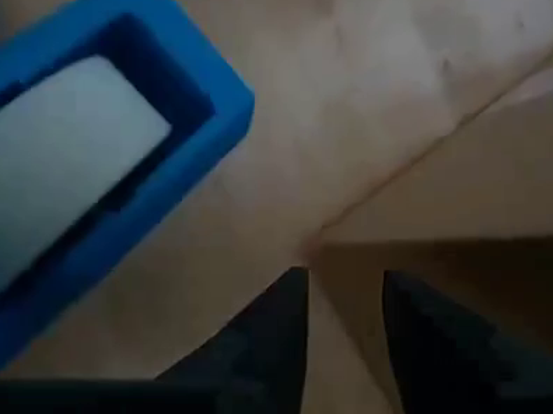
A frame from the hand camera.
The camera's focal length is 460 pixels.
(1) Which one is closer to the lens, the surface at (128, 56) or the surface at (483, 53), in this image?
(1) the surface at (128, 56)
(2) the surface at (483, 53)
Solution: 1
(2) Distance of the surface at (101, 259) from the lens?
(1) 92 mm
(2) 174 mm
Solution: 1
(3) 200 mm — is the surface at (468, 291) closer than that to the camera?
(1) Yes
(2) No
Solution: 1
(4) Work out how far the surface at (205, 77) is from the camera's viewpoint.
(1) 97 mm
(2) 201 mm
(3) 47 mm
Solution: 1
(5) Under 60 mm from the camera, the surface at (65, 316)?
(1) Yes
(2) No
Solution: 2
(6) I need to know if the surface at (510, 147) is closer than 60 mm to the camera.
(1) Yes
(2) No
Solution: 2
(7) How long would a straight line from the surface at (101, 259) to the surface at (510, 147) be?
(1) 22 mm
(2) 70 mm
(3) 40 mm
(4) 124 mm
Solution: 4
